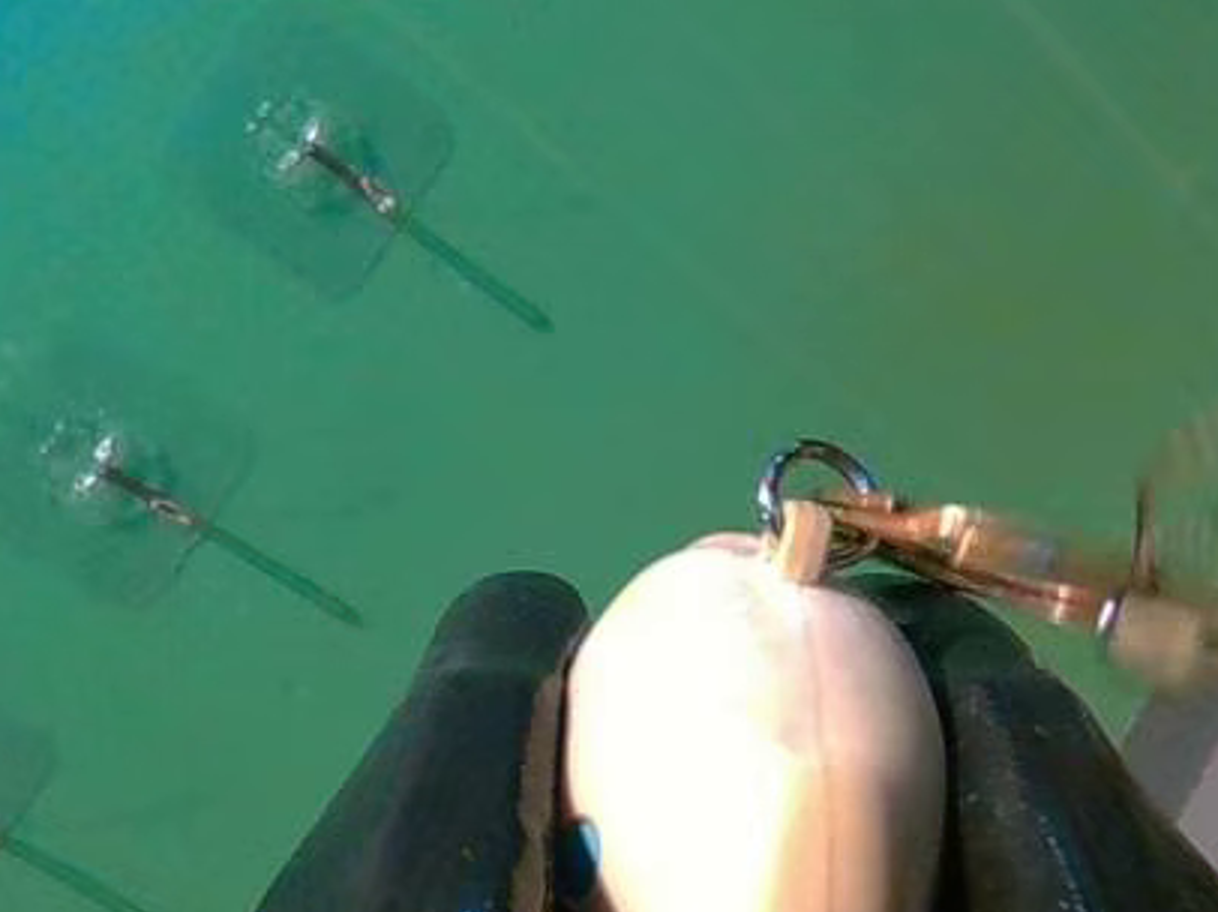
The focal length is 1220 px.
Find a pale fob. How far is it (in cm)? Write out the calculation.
Location: (754, 757)
Opposite edges: (589, 891), (931, 891)
Size in the image = 931 - 589 = 342 px
Actual size ~ 1.9 cm
Distance from the camera = focal length * actual size / size in the image = 1220 * 1.9 / 342 = 6.8 cm
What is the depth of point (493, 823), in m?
0.063
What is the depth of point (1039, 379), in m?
0.386
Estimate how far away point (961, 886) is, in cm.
7.0
